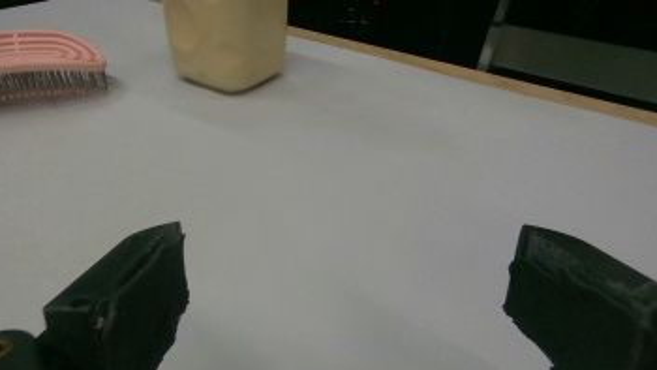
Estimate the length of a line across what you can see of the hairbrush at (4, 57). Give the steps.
Real span ≈ 5.2 cm
Edges: (1, 32), (10, 97)
Span in pixels = sqrt((10 - 1)^2 + (97 - 32)^2) = 66 px
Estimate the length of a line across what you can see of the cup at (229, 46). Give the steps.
Real span ≈ 9.9 cm
Edges: (169, 46), (286, 46)
Span in pixels = 286 - 169 = 117 px
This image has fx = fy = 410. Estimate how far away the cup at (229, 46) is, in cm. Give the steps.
Depth = focal length * real span / span in pixels = 410 * 9.9 / 117 = 34.7 cm
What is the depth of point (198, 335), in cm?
16.9
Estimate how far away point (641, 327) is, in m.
0.06
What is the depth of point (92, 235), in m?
0.21
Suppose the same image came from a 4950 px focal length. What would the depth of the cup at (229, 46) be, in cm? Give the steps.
Depth = focal length * real span / span in pixels = 4950 * 9.9 / 117 = 418.8 cm
